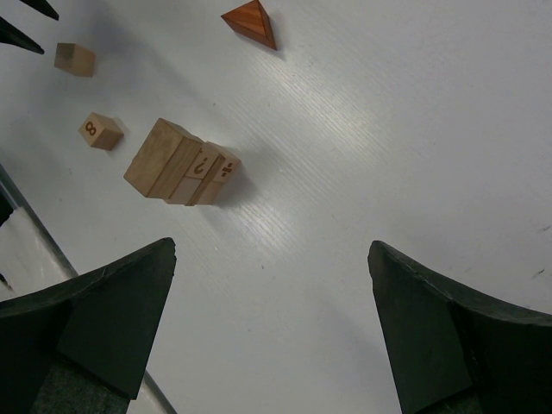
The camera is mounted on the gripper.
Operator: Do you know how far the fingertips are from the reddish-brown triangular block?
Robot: 270 millimetres
